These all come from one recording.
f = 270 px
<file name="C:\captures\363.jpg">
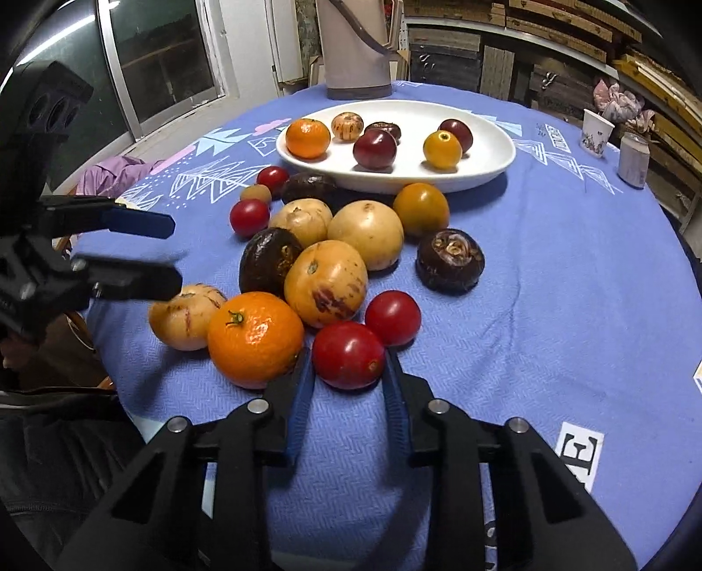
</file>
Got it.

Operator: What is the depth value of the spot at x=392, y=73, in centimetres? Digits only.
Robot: 110.1
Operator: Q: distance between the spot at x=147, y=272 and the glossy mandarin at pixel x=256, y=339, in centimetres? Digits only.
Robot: 5.6
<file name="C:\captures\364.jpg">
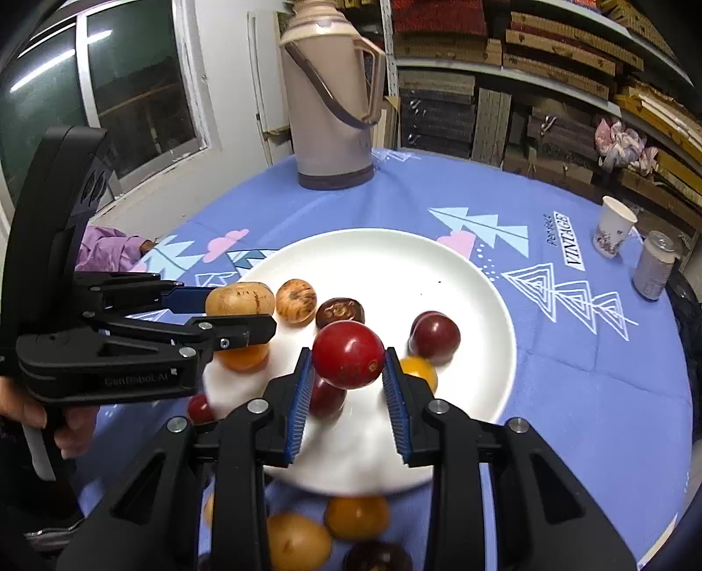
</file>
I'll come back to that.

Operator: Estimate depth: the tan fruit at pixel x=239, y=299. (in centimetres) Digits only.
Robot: 15.0
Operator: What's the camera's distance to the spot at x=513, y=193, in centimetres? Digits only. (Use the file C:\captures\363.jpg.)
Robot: 21.5
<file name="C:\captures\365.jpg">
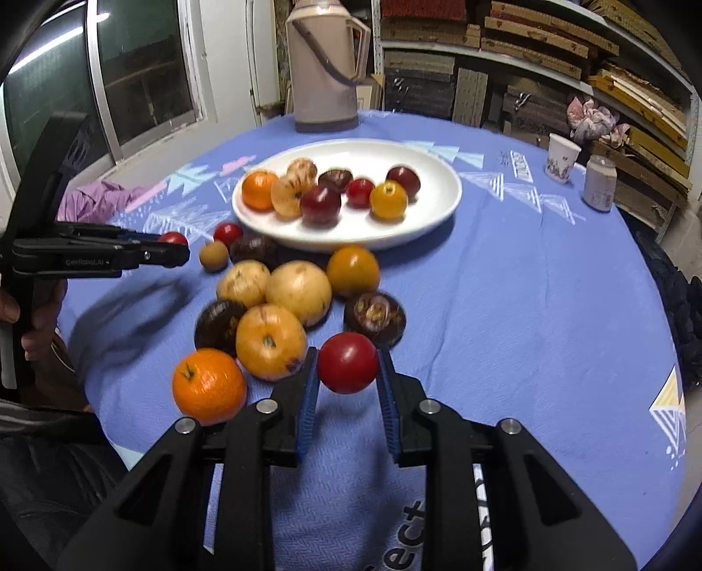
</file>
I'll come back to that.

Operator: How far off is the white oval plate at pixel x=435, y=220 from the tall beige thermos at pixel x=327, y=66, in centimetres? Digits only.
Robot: 46.1
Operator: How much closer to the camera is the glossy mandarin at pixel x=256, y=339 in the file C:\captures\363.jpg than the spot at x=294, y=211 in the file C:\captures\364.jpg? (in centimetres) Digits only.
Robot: 32.9
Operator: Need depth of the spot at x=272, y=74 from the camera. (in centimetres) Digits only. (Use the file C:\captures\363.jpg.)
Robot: 119.7
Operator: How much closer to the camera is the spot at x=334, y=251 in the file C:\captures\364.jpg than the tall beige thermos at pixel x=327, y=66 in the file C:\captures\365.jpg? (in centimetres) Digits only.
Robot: 11.3
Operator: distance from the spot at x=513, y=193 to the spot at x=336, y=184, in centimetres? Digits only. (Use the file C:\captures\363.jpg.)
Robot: 17.2
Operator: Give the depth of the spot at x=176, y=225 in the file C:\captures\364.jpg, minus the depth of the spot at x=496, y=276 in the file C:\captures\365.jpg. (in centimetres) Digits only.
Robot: 92.1
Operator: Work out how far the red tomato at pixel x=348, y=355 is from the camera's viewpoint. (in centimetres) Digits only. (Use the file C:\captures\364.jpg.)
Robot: 10.4
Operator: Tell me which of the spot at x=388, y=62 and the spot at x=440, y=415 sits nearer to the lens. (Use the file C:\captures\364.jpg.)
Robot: spot at x=440, y=415
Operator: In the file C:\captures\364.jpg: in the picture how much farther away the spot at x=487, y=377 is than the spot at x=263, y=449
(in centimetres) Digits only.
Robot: 11.2
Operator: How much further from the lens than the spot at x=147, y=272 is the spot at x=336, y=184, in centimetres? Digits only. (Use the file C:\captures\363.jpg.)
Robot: 10.9
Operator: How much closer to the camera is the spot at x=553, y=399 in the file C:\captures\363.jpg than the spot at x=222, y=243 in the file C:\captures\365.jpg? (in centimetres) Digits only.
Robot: 13.4
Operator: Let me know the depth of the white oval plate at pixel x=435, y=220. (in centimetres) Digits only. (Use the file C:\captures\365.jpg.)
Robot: 21.2
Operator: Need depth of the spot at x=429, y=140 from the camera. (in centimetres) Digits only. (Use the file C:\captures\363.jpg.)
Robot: 21.1
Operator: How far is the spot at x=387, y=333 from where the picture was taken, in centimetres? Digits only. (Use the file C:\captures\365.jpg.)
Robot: 16.5
